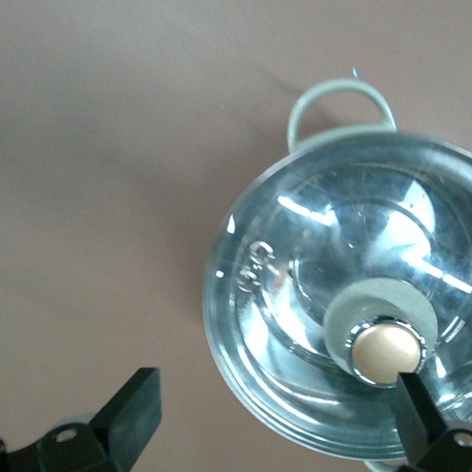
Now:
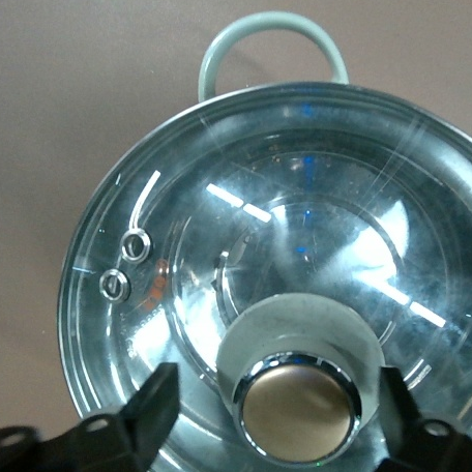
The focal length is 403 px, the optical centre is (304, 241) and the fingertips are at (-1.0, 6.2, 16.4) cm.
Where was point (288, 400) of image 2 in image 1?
[380, 346]
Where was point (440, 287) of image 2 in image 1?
[467, 263]
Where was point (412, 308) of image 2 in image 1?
[445, 279]
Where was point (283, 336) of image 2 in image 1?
[369, 307]
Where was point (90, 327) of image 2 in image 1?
[220, 313]
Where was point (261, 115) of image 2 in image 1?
[333, 156]
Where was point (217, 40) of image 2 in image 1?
[300, 104]
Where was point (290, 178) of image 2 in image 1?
[344, 189]
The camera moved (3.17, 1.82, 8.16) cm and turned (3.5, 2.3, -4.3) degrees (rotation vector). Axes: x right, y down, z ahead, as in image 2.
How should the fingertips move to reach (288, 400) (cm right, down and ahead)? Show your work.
Same point in image 1: (380, 346)
Lens distortion: small
Without the rotation = (380, 346) rotated by (-3.5, -2.3, 4.3) degrees = (356, 377)
Disparity in x = 356 - 288 = 68 px
Pixels from centre = 356 - 304 = 52 px
Depth = (focal length × move right - pixels from centre × move ahead) / disparity = (403 × 3.17 - 52 × 8.16) / 68 = (1277.51 - 424.32) / 68 = 853.19 / 68 = 12.5 cm
Right of the camera = (x - centre x) × depth / focal length = (288 - 304) × 12.5 / 403 = -0.5 cm
Down from the camera = (y - centre y) × depth / focal length = (400 - 241) × 12.5 / 403 = 4.9 cm
Offset = (right, down, depth) - fingertips = (-0.5, 4.9, 12.5) - (-1.0, 6.2, 16.4) = (0.5, -1.3, -3.9) cm
Would closing now pinch that exact spot? maybe
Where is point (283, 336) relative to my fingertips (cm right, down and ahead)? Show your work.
Same point in image 1: (369, 307)
Lens distortion: small
Without the rotation = (369, 307) rotated by (-3.5, -2.3, 4.3) degrees = (347, 336)
Disparity in x = 347 - 283 = 64 px
Pixels from centre = 347 - 304 = 43 px
Depth = (focal length × move right - pixels from centre × move ahead) / disparity = (403 × 3.17 - 43 × 8.16) / 64 = (1277.51 - 350.88) / 64 = 926.63 / 64 = 14.5 cm
Right of the camera = (x - centre x) × depth / focal length = (283 - 304) × 14.5 / 403 = -0.8 cm
Down from the camera = (y - centre y) × depth / focal length = (336 - 241) × 14.5 / 403 = 3.4 cm
Offset = (right, down, depth) - fingertips = (-0.8, 3.4, 14.5) - (-1.0, 6.2, 16.4) = (0.2, -2.8, -1.9) cm
Would closing now pinch that exact spot? no
